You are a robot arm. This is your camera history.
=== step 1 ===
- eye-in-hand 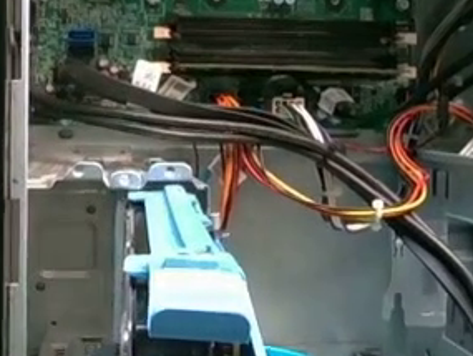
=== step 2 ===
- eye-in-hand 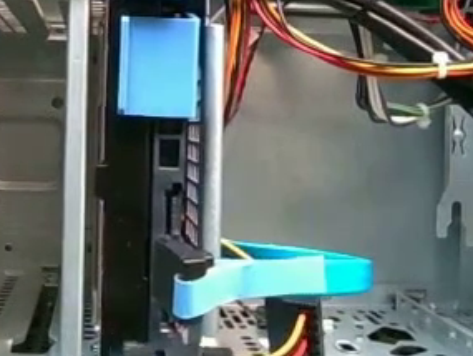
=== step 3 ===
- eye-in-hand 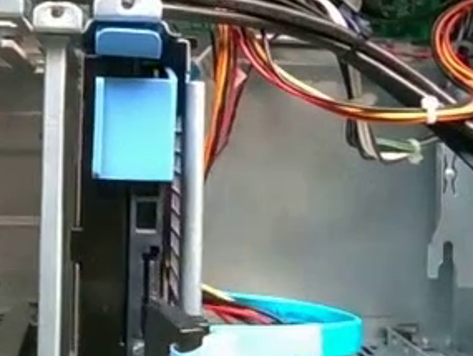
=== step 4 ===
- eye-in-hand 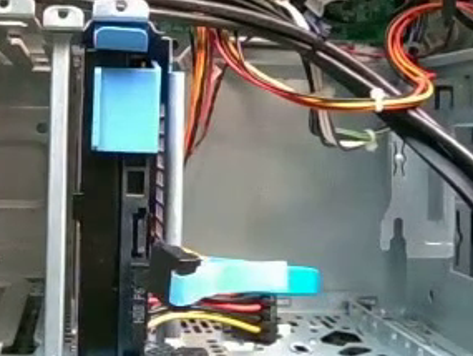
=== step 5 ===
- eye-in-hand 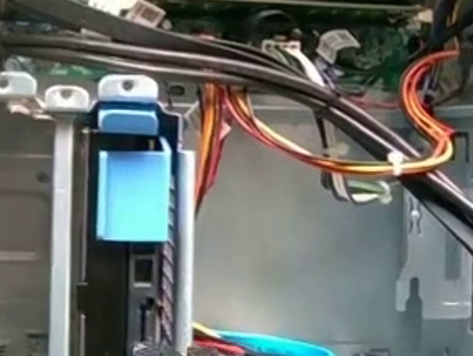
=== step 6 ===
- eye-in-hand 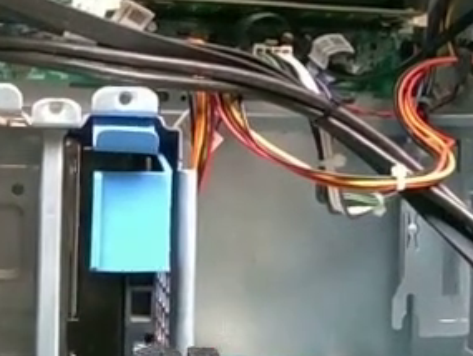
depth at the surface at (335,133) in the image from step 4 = 32.5 centimeters
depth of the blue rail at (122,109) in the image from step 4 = 20.0 centimeters
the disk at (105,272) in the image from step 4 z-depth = 20.7 centimeters
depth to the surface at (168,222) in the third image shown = 17.8 centimeters
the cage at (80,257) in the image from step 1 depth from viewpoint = 40.8 centimeters
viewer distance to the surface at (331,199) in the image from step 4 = 38.6 centimeters
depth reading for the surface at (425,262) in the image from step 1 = 34.2 centimeters
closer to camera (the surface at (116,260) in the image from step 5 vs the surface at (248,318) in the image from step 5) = the surface at (116,260) in the image from step 5
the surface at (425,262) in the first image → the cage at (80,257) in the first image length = 20.0 centimeters
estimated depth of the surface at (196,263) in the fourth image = 16.9 centimeters
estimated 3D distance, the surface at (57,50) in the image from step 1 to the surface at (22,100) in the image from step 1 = 15.1 centimeters
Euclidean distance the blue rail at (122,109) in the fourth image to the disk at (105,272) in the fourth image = 5.2 centimeters
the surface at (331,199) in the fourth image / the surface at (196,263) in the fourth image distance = 22.6 centimeters
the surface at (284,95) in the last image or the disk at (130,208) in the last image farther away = the surface at (284,95) in the last image
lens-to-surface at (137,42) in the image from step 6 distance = 23.6 centimeters
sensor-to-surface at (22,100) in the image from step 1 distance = 23.7 centimeters
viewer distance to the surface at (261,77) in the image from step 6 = 25.8 centimeters
